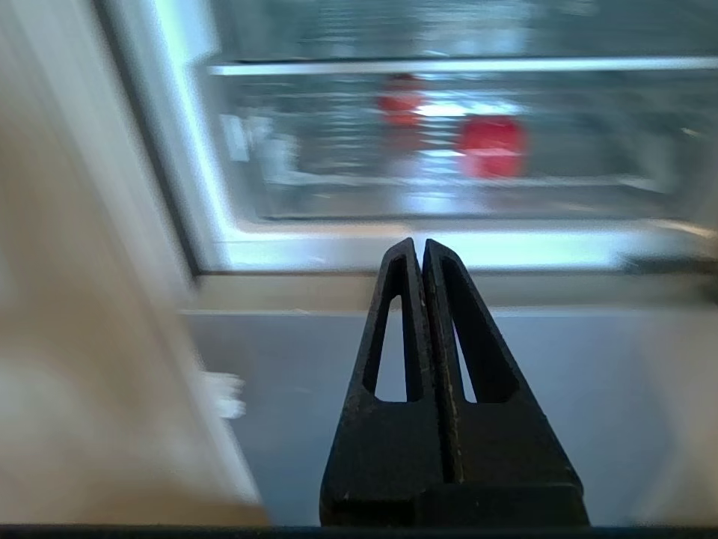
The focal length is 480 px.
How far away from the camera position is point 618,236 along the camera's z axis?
19.54 inches

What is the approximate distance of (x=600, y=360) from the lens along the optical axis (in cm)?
52.4

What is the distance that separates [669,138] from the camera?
48.9 centimetres

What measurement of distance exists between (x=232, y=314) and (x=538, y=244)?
0.329 meters

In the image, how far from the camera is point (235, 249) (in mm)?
545

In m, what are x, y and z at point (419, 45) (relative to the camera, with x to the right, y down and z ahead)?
(0.052, -0.192, 0.415)

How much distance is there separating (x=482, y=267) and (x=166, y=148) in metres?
0.342

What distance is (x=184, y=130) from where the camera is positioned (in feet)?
1.504

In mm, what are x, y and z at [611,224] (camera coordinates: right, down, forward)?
(265, -47, 497)

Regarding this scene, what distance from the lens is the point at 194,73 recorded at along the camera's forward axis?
427mm

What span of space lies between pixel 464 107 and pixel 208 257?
0.320m

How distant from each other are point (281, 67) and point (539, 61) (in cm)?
22.7

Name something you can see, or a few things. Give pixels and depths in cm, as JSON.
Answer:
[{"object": "fruit", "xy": [494, 145], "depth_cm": 50.2}, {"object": "drawer", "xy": [348, 177], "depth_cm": 51.8}]

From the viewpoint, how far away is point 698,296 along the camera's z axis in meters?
0.487

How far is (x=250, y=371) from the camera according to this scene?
0.566 metres
